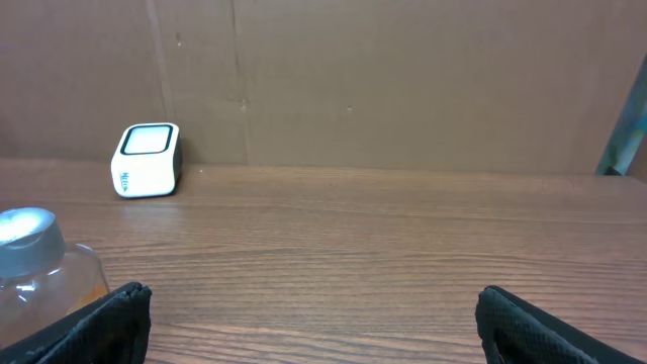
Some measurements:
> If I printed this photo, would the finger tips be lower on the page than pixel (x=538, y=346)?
no
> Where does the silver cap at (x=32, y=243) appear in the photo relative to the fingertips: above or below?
above
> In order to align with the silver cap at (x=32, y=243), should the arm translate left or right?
left
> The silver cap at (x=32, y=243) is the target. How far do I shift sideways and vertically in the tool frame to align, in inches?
5.8 left, 1.0 down
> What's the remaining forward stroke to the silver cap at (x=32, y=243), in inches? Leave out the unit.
2.5
